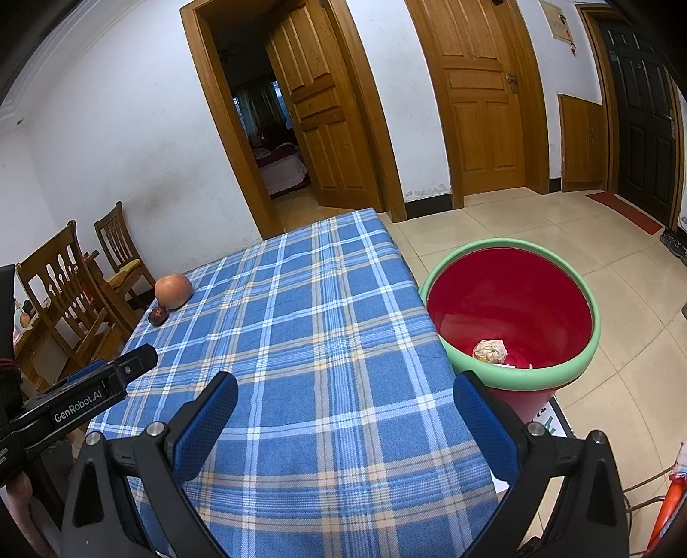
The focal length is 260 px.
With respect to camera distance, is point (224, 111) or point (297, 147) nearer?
point (224, 111)

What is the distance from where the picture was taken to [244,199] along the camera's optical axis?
1.534m

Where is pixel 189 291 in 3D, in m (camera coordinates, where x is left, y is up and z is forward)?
(0.297, 0.013, 0.446)

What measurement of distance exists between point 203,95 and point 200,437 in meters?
1.797

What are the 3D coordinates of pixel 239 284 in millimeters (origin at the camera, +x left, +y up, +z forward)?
(179, 23, 427)

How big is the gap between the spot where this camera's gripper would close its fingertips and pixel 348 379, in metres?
0.107

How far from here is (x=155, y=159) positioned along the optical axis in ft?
4.069

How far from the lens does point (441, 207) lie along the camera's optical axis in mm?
1666

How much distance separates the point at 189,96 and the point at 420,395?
73.10 inches

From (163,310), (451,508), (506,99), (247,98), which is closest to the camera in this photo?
(451,508)

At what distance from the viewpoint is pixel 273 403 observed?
22.9cm

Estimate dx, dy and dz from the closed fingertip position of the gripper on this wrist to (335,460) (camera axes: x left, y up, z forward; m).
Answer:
(0.008, -0.086, 0.044)

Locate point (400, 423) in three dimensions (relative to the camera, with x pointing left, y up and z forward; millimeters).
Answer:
(-43, -96, 184)

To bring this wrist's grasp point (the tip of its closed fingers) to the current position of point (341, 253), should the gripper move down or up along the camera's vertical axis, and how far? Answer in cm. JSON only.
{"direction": "up", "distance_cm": 10.7}

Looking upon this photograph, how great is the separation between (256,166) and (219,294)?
149.6 centimetres

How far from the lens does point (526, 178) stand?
1714 mm

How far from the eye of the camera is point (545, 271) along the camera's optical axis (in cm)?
30.8

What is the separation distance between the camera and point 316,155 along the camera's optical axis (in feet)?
6.585

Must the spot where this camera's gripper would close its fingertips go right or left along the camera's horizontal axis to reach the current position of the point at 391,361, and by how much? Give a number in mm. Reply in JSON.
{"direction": "right", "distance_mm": 42}

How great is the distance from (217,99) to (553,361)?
1.864 meters

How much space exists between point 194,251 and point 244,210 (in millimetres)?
519

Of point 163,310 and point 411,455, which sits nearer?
point 411,455

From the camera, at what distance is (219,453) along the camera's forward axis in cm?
19.5

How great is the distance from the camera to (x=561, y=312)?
292 mm

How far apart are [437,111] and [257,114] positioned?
3.232 meters

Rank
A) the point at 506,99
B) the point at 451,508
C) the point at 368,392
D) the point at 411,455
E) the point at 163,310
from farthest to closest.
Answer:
the point at 506,99 > the point at 163,310 > the point at 368,392 > the point at 411,455 > the point at 451,508

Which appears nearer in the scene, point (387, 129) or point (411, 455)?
point (411, 455)
